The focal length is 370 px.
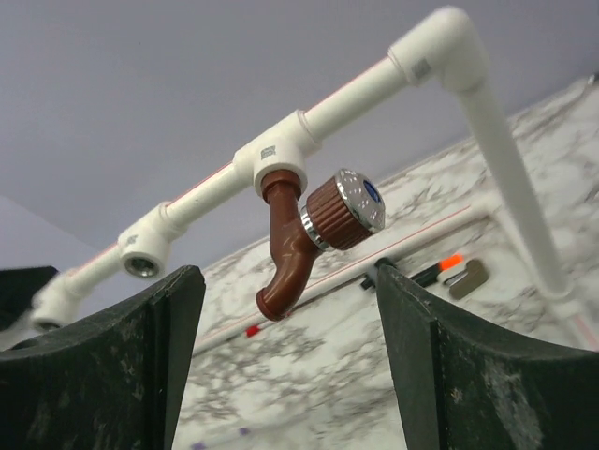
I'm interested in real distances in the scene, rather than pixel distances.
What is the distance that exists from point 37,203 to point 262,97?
62.8 cm

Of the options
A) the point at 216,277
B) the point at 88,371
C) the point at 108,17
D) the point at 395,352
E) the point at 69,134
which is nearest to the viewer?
the point at 88,371

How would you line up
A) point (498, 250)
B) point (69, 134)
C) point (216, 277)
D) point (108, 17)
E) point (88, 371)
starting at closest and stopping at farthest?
point (88, 371) → point (498, 250) → point (108, 17) → point (69, 134) → point (216, 277)

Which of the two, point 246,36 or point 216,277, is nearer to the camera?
point 246,36

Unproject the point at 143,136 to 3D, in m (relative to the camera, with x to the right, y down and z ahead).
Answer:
(-0.323, -0.185, 0.741)

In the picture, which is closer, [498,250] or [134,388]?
[134,388]

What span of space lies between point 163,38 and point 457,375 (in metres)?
0.681

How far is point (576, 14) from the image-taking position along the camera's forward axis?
0.575m

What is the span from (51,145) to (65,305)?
1.783 feet

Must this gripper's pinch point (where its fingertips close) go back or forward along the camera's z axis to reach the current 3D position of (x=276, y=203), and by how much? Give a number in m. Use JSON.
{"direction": "forward", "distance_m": 0.080}

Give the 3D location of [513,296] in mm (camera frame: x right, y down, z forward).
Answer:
(281, 92, 485)

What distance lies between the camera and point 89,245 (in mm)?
987

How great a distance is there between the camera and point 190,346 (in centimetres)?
13.4

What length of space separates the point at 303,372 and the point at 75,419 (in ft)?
1.920

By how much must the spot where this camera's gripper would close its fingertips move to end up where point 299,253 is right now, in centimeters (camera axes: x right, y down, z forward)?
(0.5, -0.6, 4.6)

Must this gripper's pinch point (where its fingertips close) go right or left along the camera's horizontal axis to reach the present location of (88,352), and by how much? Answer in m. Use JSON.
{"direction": "left", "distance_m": 0.036}

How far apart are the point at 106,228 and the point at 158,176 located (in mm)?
250

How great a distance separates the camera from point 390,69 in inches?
9.15

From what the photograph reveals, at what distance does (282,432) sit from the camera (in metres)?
0.568

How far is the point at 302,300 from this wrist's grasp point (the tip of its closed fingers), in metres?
0.580

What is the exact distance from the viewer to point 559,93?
0.650 m

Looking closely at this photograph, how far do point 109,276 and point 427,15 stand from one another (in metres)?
0.590

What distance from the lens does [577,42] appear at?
0.604 m

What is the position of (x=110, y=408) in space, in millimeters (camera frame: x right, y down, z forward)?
(-42, 39, 79)

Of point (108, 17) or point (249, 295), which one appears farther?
point (249, 295)

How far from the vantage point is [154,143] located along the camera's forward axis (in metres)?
0.754

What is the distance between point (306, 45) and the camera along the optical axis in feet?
2.012
